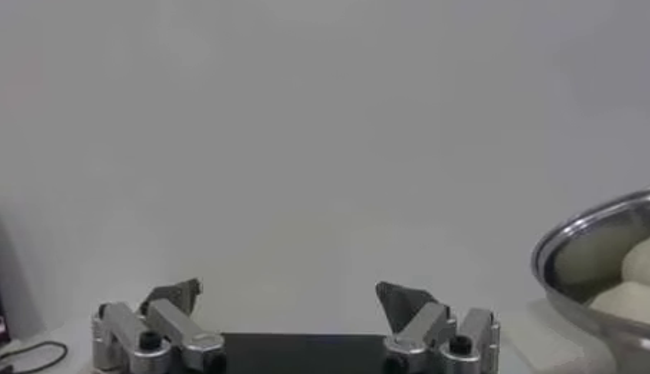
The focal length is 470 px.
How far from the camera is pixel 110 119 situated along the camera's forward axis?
0.706 m

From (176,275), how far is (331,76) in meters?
0.388

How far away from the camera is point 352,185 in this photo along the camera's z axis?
68.4 cm

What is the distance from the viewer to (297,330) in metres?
0.725

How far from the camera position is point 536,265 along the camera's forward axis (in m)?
0.398

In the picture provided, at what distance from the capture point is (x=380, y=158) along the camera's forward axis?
675 millimetres

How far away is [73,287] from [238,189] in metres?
0.334

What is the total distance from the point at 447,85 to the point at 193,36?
0.370m

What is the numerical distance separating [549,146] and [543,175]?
0.038m

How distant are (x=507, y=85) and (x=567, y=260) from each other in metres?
0.281

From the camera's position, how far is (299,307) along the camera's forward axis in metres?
0.718

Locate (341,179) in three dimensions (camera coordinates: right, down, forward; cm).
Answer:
(2.2, -1.1, 68.5)

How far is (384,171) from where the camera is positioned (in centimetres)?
67.7

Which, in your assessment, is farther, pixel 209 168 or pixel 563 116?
pixel 209 168

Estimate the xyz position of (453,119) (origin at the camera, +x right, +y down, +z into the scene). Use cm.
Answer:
(17.2, -9.1, 65.7)

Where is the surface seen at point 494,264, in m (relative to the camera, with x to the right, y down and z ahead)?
(0.232, 0.106, 0.682)

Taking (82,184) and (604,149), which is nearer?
(604,149)

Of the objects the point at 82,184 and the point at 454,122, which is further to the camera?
the point at 82,184

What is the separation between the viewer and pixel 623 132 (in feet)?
2.086

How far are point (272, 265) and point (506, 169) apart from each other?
355 mm

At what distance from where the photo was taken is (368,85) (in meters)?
0.663
